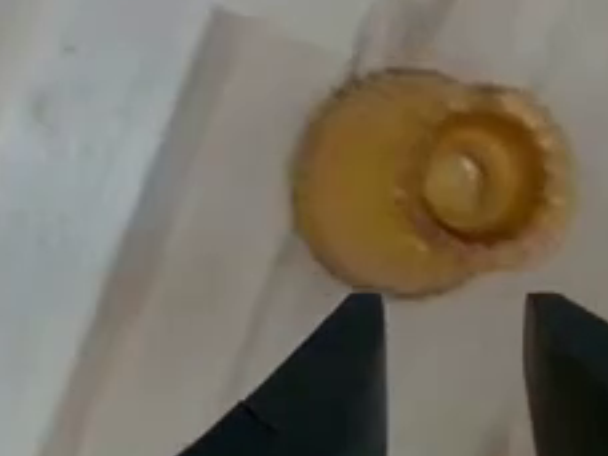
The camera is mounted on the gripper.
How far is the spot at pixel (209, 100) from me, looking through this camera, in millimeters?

about 256 millimetres

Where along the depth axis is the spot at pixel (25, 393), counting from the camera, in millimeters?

about 255 millimetres

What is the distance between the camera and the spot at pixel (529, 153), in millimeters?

about 172 millimetres

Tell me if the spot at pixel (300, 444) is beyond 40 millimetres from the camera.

yes

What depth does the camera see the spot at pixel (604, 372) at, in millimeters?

about 81 millimetres

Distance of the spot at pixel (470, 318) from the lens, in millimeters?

about 263 millimetres

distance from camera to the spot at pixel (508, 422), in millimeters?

about 264 millimetres

